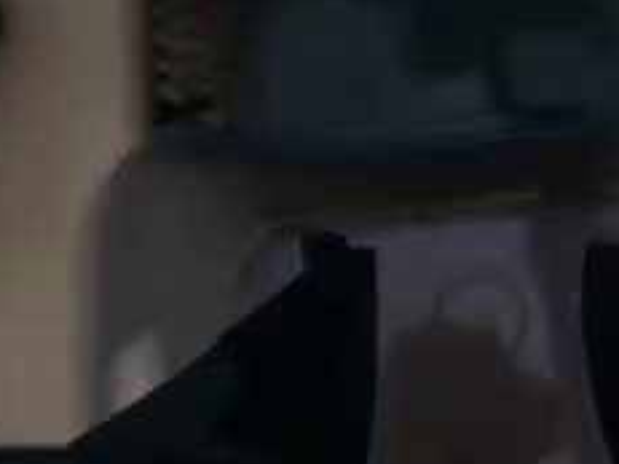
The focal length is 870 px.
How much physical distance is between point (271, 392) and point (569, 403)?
0.18 meters

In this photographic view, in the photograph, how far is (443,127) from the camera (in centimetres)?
24.7

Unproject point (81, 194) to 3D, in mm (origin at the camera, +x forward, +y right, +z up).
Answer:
(261, -65, 11)

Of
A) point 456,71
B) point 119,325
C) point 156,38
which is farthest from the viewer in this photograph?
point 456,71

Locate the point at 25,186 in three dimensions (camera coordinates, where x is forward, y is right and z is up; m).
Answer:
(0.264, -0.081, 0.014)

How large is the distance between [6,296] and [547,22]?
17.5 centimetres

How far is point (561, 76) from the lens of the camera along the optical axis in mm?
244

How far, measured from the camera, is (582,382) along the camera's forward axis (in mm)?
233

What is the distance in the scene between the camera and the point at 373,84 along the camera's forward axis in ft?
0.82

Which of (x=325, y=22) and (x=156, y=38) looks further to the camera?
(x=325, y=22)

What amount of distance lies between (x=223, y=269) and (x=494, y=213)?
0.249 feet

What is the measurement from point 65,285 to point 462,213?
114mm

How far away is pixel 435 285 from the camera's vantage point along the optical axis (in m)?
0.24

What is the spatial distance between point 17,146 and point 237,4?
0.08 metres

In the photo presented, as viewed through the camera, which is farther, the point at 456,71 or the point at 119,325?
the point at 456,71

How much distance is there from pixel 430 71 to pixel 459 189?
0.04 meters

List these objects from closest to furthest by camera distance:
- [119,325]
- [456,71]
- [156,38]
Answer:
[119,325]
[156,38]
[456,71]

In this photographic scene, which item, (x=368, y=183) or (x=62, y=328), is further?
(x=62, y=328)

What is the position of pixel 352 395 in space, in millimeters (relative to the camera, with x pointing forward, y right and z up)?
(85, 4, -15)

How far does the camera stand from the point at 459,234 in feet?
0.79

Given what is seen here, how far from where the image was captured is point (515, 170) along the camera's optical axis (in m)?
0.22

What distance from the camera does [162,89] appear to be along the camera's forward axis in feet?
0.69

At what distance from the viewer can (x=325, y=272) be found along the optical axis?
0.311 feet
